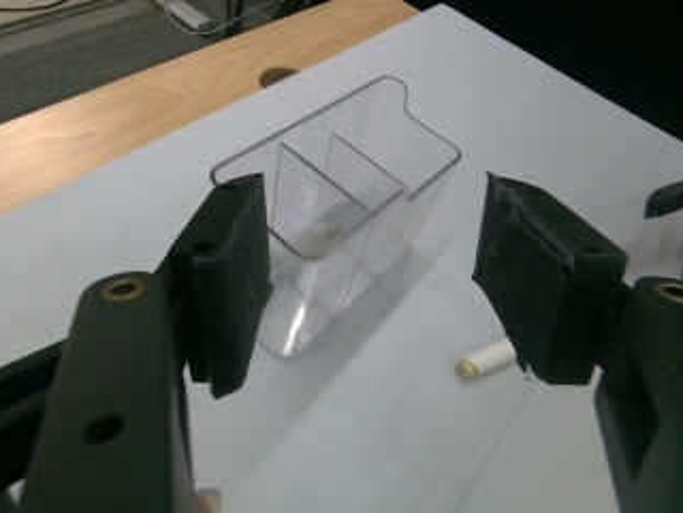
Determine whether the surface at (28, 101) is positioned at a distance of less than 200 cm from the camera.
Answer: Yes
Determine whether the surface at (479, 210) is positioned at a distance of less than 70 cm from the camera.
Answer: Yes
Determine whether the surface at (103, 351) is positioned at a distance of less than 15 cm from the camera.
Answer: Yes
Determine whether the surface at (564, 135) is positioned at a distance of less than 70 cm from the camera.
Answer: Yes
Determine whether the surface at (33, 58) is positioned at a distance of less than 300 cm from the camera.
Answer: Yes
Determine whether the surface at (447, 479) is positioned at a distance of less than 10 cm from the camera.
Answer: No
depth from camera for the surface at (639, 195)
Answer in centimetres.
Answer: Somewhere near 40.6 cm.
